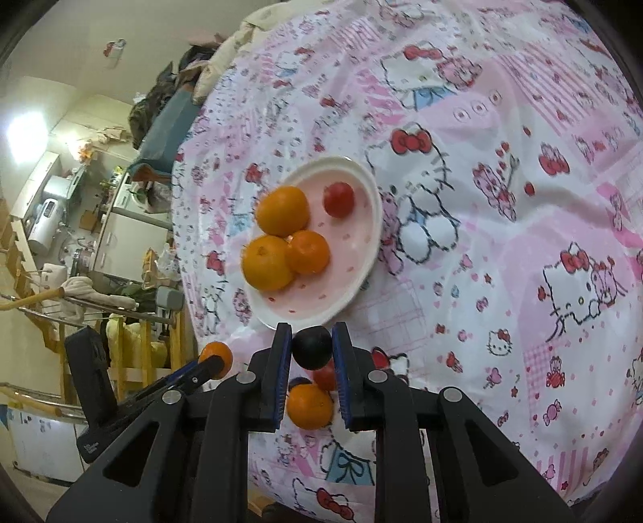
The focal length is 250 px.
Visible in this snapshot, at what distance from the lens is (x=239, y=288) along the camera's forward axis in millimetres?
341

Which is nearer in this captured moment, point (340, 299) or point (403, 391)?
point (403, 391)

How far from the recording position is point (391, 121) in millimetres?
218

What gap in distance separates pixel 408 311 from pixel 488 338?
68 millimetres

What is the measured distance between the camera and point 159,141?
19.12 inches

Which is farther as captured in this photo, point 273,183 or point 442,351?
point 273,183

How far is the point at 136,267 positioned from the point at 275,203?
8.117 ft

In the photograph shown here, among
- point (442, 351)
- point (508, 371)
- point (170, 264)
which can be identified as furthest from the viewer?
point (170, 264)

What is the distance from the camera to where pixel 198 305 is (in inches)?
15.49

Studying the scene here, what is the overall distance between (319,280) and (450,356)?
0.499 ft

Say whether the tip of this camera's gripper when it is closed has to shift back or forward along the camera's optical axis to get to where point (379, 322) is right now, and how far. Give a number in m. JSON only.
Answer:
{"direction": "forward", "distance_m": 0.066}

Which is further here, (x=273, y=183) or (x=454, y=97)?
(x=273, y=183)

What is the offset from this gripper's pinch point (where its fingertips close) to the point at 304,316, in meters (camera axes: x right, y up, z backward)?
(-0.008, -0.010, -0.108)

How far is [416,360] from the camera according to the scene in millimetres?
161

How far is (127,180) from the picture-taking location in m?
2.159

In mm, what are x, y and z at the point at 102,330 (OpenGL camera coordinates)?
(-1739, -514, -1460)

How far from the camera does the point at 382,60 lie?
243 millimetres

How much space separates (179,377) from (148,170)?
20.24 inches

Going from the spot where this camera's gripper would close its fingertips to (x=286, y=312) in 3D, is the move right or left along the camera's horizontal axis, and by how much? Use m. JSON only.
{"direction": "left", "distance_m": 0.028}

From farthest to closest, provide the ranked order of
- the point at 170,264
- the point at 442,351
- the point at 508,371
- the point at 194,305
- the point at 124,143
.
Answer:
the point at 124,143
the point at 170,264
the point at 194,305
the point at 442,351
the point at 508,371

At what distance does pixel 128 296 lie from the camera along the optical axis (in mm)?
1841

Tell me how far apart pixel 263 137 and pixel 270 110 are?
0.207ft

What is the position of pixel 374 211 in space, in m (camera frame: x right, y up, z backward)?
(0.054, 0.049, -0.204)

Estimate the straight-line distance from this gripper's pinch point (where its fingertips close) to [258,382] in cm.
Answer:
5.8

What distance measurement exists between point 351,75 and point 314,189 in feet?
0.665

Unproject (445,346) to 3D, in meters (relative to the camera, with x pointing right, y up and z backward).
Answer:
(0.090, -0.053, -0.144)

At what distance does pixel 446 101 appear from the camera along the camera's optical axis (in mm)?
176
